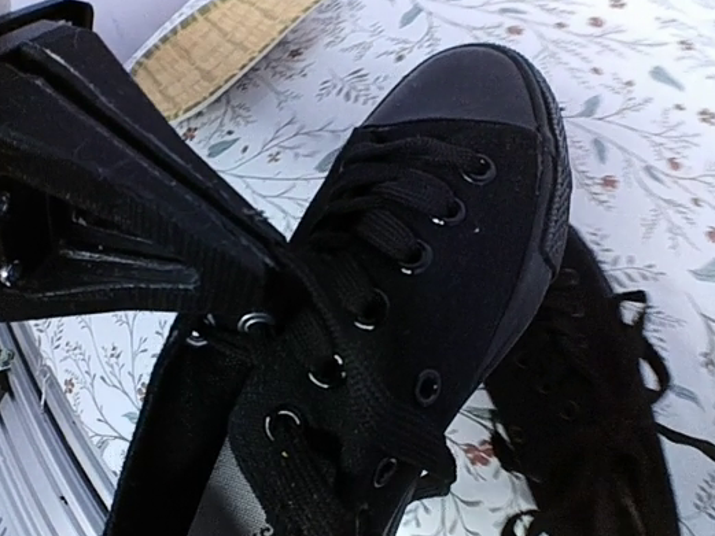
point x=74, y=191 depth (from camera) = 7.8 centimetres.
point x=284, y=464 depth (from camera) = 9.3 centimetres.
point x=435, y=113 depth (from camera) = 14.2 centimetres.
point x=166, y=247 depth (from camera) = 9.0 centimetres.
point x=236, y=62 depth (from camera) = 41.9 centimetres.
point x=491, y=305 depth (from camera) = 11.3 centimetres.
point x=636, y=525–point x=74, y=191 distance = 21.8 centimetres.
